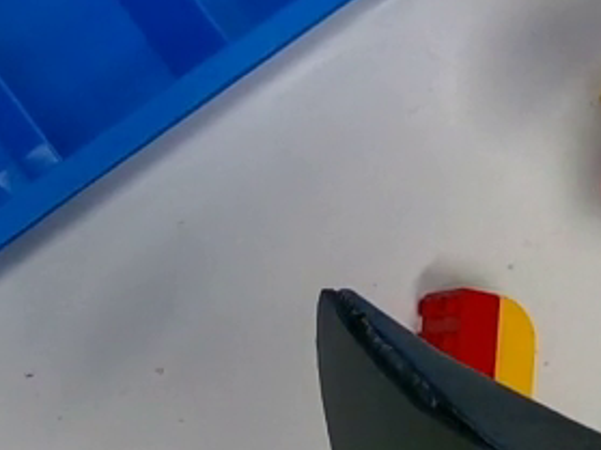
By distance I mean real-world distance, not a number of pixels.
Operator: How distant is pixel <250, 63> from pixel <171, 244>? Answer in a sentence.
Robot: The distance of pixel <171, 244> from pixel <250, 63> is about 10.0 centimeters.
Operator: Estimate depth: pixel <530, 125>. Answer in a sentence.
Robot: The camera's distance to pixel <530, 125> comes out to 45.7 centimeters.
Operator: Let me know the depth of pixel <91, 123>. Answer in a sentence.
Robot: Pixel <91, 123> sits 35.7 centimeters from the camera.
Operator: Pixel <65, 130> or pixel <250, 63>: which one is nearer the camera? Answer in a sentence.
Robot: Of pixel <250, 63> and pixel <65, 130>, the one nearer the lens is pixel <250, 63>.
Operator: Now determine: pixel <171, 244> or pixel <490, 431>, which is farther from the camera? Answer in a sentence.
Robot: Of pixel <171, 244> and pixel <490, 431>, the one farther from the camera is pixel <171, 244>.
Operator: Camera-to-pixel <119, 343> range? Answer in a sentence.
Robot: The camera's distance to pixel <119, 343> comes out to 35.1 centimeters.
